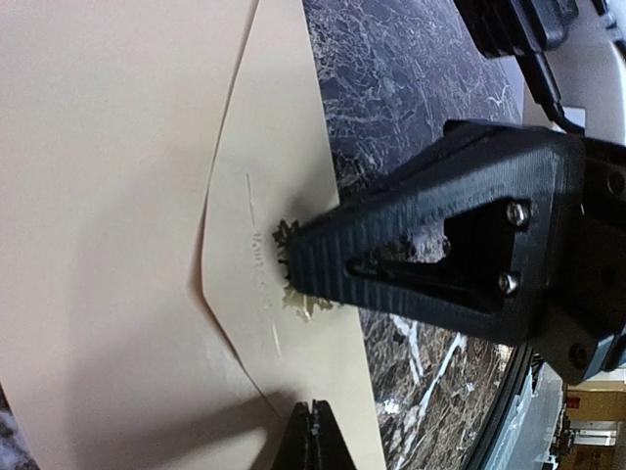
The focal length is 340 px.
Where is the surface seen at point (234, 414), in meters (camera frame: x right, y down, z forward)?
(-0.019, 0.048, 0.081)

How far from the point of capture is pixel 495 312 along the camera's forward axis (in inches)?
3.41

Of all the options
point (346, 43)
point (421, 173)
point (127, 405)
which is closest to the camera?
point (127, 405)

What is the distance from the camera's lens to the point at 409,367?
0.141m

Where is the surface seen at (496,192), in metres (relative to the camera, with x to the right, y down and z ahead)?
(0.048, -0.011, 0.074)

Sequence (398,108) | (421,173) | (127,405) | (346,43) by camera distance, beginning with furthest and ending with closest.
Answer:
(398,108) → (346,43) → (421,173) → (127,405)

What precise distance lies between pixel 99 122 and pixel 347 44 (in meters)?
0.117

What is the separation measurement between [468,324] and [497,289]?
14 mm

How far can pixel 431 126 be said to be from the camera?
0.183 m

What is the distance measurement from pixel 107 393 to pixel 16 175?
2.04 inches

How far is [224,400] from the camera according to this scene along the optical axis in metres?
0.080

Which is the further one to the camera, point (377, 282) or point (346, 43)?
point (346, 43)

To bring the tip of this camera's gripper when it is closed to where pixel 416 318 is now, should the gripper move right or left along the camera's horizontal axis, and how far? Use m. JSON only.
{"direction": "right", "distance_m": 0.030}

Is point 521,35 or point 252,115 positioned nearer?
point 521,35

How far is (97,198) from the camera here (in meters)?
0.065

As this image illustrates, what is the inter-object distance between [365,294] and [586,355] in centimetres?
6.9

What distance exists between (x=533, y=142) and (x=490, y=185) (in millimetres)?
17

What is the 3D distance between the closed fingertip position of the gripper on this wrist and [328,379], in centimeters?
1.5

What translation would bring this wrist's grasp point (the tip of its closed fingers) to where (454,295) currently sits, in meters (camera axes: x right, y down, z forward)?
(0.043, -0.036, 0.001)

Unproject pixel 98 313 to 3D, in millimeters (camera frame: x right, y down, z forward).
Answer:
(-45, 17, 63)

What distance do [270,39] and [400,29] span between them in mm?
122

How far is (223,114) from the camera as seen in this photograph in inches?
3.51

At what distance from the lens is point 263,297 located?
0.092m

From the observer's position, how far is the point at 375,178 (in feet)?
0.447

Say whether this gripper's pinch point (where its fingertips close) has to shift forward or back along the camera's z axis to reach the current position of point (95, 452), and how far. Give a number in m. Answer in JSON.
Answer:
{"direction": "back", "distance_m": 0.036}

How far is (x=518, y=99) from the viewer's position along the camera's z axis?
0.460 m
